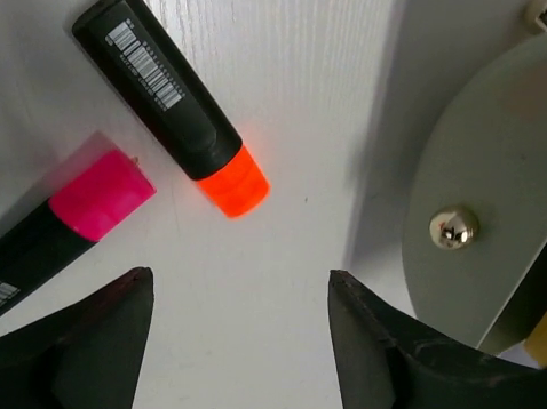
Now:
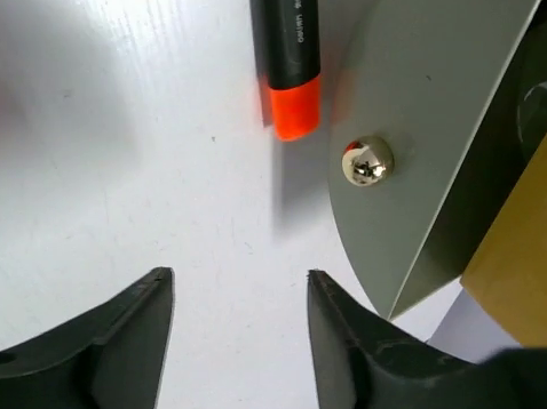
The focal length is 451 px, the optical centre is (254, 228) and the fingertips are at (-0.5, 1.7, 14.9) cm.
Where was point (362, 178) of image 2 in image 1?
[448, 242]
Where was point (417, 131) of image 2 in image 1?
[502, 205]
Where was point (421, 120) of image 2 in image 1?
[510, 194]
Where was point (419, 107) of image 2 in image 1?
[508, 183]
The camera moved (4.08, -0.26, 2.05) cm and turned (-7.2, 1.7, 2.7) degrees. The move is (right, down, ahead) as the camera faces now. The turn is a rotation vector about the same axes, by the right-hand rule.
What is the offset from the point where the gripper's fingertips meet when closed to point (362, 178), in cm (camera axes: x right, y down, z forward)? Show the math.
In image 1: (448, 242)
Lens distortion: small
Corrected for the turn = (448, 242) rotated by (7.2, -1.7, -2.7) degrees = (432, 177)
Parallax in x = 432 - 362 = 70 px
Pixels from centre = 432 - 254 = 178 px
Depth = (focal length * move right - pixels from centre * move ahead) / parallax = (451 * 4.08 - 178 * 2.05) / 70 = (1840.08 - 364.9) / 70 = 1475.18 / 70 = 21.1 cm
Right of the camera = (x - centre x) * depth / focal length = (362 - 254) * 21.1 / 451 = 5.1 cm
Down from the camera = (y - centre y) * depth / focal length = (178 - 228) * 21.1 / 451 = -2.3 cm
Offset = (right, down, depth) - fingertips = (5.1, -2.3, 21.1) - (-0.5, 1.7, 14.9) = (5.6, -4.0, 6.2) cm
Between the fingers? no
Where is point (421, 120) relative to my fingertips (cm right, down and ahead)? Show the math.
In image 1: (510, 194)
Lens distortion: small
Corrected for the turn = (510, 194) rotated by (7.2, -1.7, -2.7) degrees = (494, 125)
Parallax in x = 494 - 421 = 73 px
Pixels from centre = 494 - 254 = 240 px
Depth = (focal length * move right - pixels from centre * move ahead) / parallax = (451 * 4.08 - 240 * 2.05) / 73 = (1840.08 - 492) / 73 = 1348.08 / 73 = 18.5 cm
Right of the camera = (x - centre x) * depth / focal length = (421 - 254) * 18.5 / 451 = 6.9 cm
Down from the camera = (y - centre y) * depth / focal length = (120 - 228) * 18.5 / 451 = -4.4 cm
Offset = (right, down, depth) - fingertips = (6.9, -4.4, 18.5) - (-0.5, 1.7, 14.9) = (7.4, -6.1, 3.6) cm
Between the fingers? no
